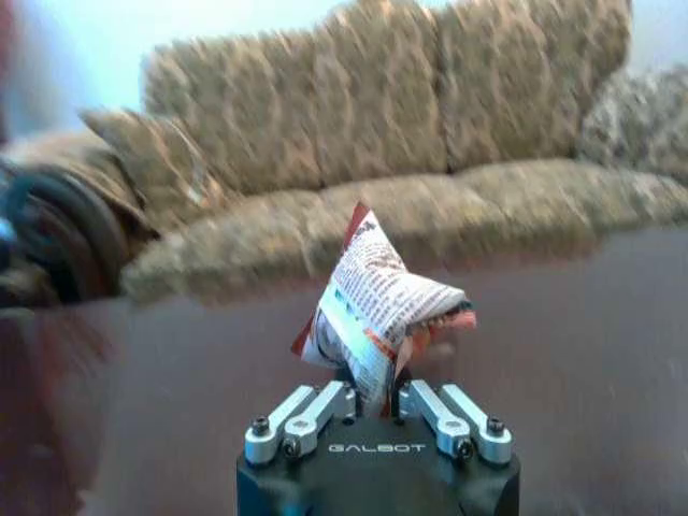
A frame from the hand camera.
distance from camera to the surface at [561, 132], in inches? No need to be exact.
Estimated at 55 inches.

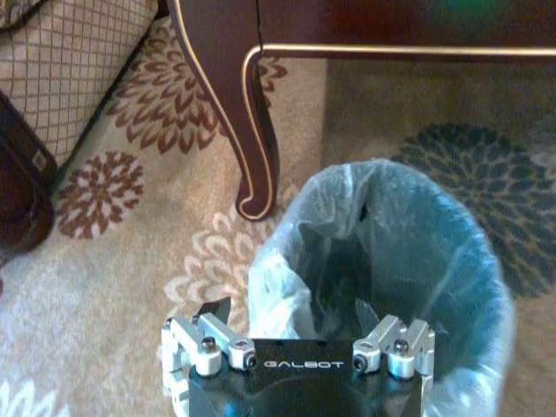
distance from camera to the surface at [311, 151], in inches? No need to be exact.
Estimated at 28 inches.

